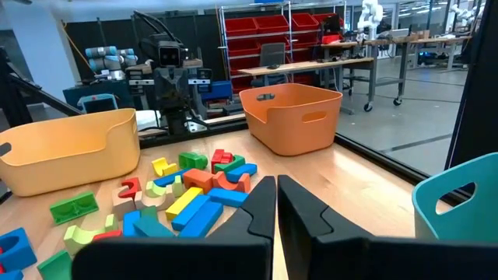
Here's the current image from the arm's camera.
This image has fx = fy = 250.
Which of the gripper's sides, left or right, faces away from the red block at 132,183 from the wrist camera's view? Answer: Right
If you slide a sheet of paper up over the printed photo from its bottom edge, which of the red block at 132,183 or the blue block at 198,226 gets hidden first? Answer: The blue block
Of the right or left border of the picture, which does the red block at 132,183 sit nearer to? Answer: Left
